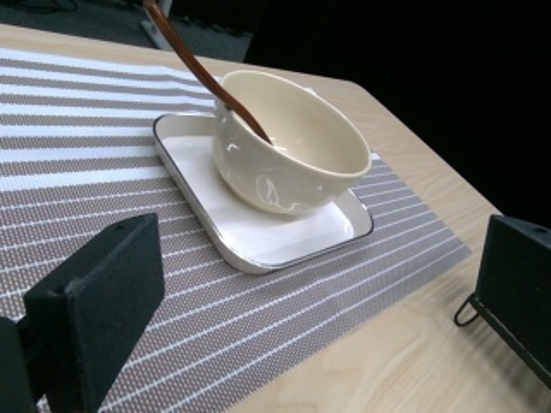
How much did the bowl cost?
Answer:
Can't tell from the photo
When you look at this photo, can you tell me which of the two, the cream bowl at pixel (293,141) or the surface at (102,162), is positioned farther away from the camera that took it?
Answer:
the cream bowl at pixel (293,141)
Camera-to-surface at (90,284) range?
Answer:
2.5 in
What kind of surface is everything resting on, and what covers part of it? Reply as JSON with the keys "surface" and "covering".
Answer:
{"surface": "light wood tabletop", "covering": "striped woven mat"}
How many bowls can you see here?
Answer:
Just one
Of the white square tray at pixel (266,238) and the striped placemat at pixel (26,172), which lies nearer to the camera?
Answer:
the striped placemat
